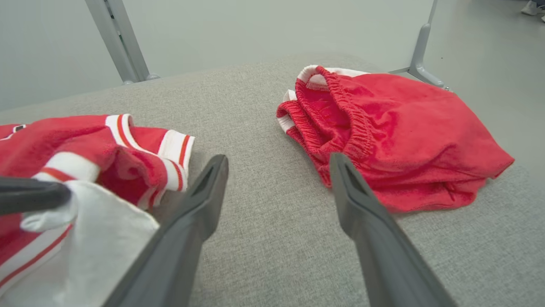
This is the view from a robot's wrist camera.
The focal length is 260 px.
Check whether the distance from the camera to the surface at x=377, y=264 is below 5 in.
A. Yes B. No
A
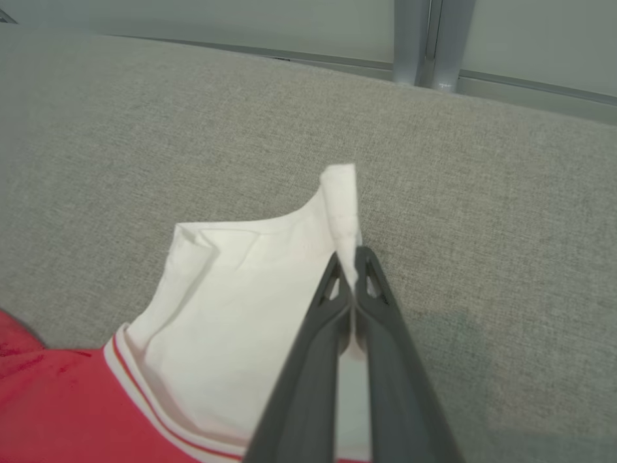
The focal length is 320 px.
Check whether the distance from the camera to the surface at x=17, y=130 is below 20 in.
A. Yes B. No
A
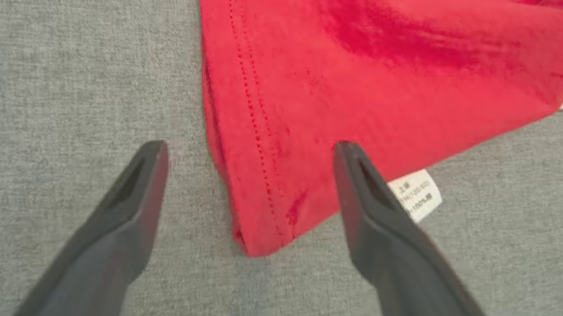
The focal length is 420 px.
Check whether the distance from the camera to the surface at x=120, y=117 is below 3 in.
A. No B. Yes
A
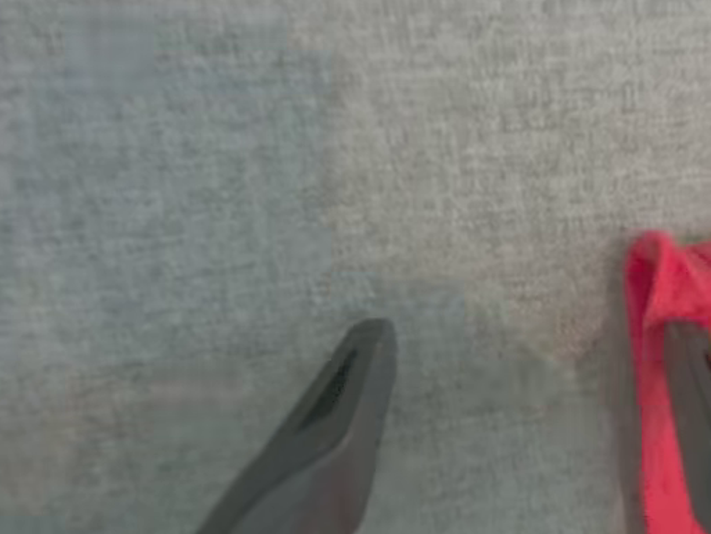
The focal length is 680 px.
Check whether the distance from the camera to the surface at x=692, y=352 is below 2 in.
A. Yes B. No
B
